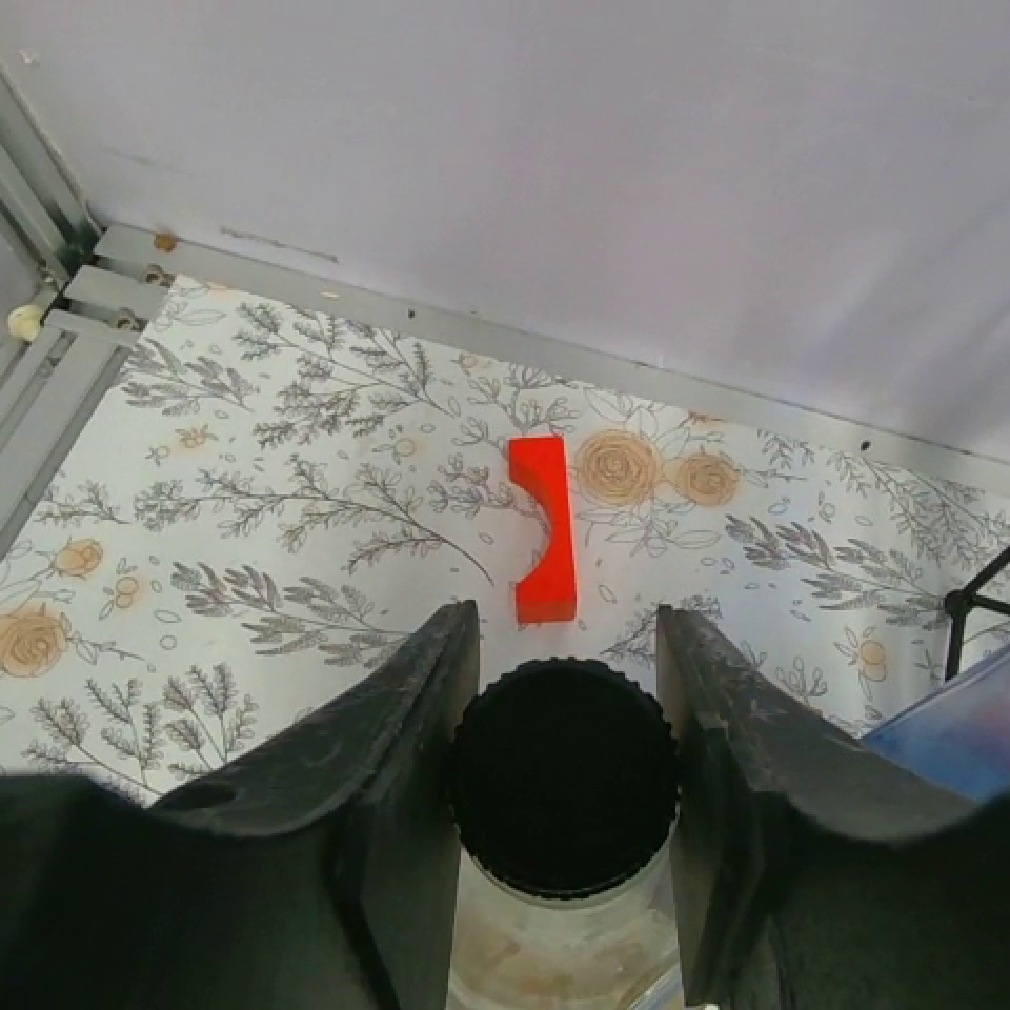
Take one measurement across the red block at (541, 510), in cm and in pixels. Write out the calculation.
True size ≈ 8.0 cm
Opposite edges: (537, 436), (548, 621)
Apparent size = √((548 − 537)² + (621 − 436)²) = 185 px
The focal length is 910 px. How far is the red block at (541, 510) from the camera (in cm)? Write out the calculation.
Depth = focal length × true size / apparent size = 910 × 8.0 / 185 = 39.4 cm
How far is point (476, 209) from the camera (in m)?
0.391
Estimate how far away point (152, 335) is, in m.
0.432
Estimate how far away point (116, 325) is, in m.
0.455
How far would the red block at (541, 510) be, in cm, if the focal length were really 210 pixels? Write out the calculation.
Depth = focal length × true size / apparent size = 210 × 8.0 / 185 = 9.1 cm
